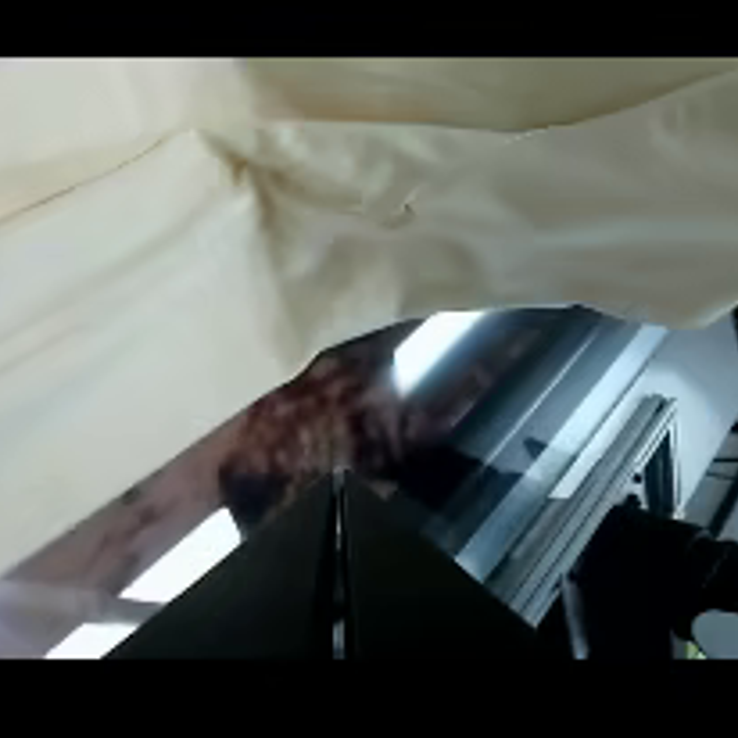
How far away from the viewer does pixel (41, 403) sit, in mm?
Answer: It's 305 millimeters away.
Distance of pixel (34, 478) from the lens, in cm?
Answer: Around 31.1 centimeters.
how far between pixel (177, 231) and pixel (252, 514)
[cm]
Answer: It comes to 15.7 centimeters.
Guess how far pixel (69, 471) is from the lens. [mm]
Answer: About 322 millimeters from the camera.
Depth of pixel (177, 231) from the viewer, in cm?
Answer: 33.4 centimeters, roughly.
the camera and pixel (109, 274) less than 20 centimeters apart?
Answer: no
